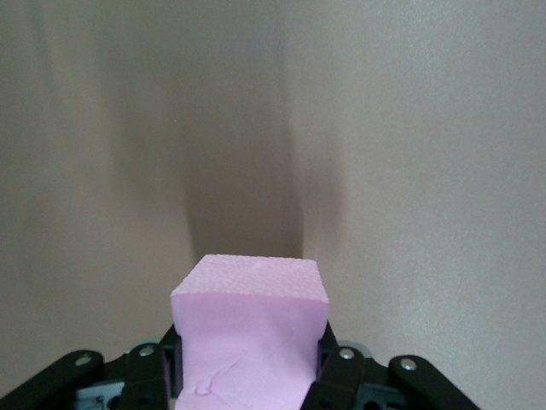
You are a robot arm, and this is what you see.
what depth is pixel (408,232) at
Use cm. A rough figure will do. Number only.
19
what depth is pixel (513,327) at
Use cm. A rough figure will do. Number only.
19
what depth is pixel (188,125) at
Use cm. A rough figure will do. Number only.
21
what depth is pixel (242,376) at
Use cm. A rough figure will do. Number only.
12
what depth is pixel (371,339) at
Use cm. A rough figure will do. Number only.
21
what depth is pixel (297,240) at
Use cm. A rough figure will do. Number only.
20
